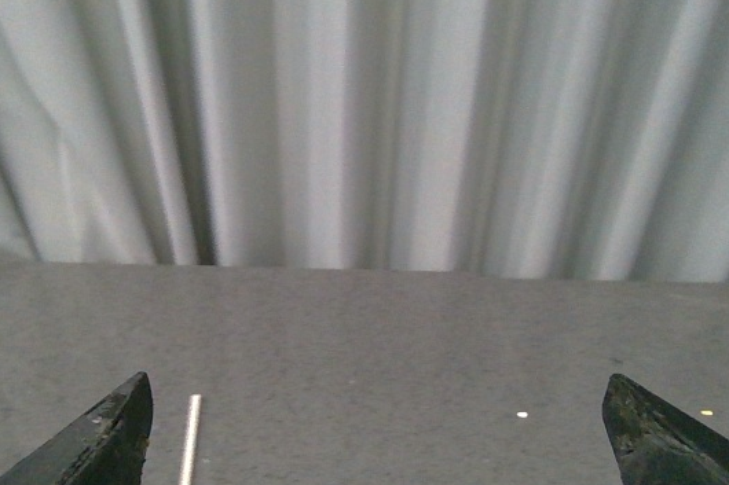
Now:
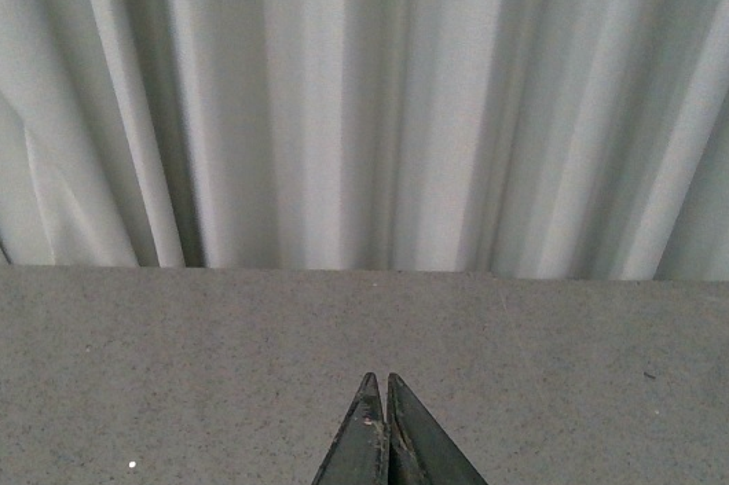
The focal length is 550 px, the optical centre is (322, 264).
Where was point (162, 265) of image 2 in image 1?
[179, 263]
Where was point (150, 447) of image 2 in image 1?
[171, 414]
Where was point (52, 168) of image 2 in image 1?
[83, 172]
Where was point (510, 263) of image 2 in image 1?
[498, 264]
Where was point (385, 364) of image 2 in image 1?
[380, 349]
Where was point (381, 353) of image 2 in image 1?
[377, 340]
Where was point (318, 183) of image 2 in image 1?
[321, 189]
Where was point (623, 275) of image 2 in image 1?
[600, 276]
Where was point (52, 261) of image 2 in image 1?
[79, 259]
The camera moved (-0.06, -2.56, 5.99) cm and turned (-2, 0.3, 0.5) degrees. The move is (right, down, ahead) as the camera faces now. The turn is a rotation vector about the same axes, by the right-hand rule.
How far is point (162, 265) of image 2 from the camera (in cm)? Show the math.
Same point in image 1: (179, 263)
Lens distortion: small
Without the rotation = (179, 263) rotated by (2, -0.3, -0.5) degrees = (176, 245)
Shift in y = 245 - 265 = -20 px
Pixels from centre = 245 - 264 = -19 px
Depth = (focal length * move down - pixels from centre * move ahead) / shift = (550 * (-2.56) - (-19) * 5.99) / (-20) = (-1408 - (-113.81)) / (-20) = -1294.19 / (-20) = 64.7 cm
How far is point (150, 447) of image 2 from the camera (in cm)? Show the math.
Same point in image 1: (171, 414)
Lens distortion: small
Without the rotation = (171, 414) rotated by (2, -0.3, -0.5) degrees = (170, 395)
Shift in y = 395 - 447 = -52 px
Pixels from centre = 395 - 264 = 131 px
Depth = (focal length * move down - pixels from centre * move ahead) / shift = (550 * (-2.56) - 131 * 5.99) / (-52) = (-1408 - 784.69) / (-52) = -2192.69 / (-52) = 42.2 cm
